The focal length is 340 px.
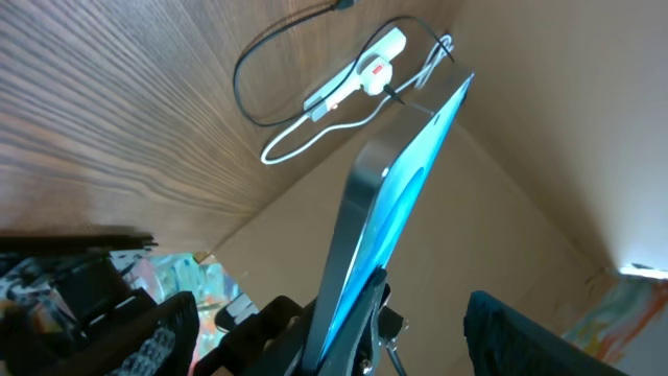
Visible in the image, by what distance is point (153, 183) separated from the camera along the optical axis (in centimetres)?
43.1

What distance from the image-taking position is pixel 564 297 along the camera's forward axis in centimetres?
89.9

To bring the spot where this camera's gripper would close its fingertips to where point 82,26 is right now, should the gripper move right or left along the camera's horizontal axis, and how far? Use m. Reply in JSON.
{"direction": "left", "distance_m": 0.161}

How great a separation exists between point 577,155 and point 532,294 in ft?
1.34

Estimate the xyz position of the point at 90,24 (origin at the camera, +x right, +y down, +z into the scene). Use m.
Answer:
(-0.158, -0.106, 0.216)

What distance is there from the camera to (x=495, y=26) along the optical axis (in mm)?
656

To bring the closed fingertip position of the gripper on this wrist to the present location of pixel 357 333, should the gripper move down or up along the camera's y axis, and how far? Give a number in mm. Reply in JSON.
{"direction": "down", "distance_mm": 25}

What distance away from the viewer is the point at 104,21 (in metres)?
0.22

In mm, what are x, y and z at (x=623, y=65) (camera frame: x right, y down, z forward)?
(433, -185, 501)

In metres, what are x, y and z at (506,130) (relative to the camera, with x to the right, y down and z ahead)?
(0.429, -0.147, 0.840)

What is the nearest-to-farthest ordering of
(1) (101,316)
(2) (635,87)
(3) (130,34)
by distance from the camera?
(3) (130,34) → (1) (101,316) → (2) (635,87)

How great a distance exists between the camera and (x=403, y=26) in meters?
0.58

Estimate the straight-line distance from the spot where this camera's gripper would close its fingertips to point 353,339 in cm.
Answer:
5.1

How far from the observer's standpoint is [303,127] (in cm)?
63.8

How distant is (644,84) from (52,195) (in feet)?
2.51

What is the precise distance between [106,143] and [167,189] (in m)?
0.16

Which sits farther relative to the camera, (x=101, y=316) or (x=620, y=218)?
(x=620, y=218)

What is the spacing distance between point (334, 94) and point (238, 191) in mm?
285

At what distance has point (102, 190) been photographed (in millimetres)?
370

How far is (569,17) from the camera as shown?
1.713ft

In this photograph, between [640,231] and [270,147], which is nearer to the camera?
[270,147]

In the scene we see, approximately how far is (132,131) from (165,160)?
87 mm

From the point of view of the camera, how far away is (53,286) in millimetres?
392

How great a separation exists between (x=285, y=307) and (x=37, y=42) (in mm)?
222

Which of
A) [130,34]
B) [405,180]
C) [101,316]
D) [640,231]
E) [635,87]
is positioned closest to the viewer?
[405,180]

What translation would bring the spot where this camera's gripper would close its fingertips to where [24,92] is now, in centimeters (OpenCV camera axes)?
(-20.6, -9.8, 12.8)
